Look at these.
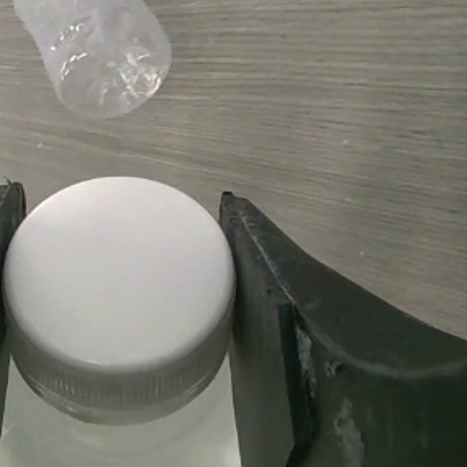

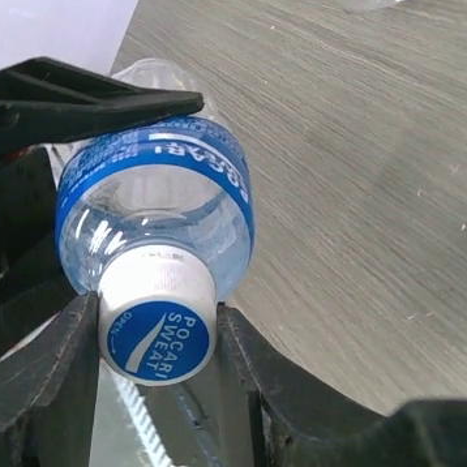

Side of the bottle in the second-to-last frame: left.
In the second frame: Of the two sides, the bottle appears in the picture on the left.
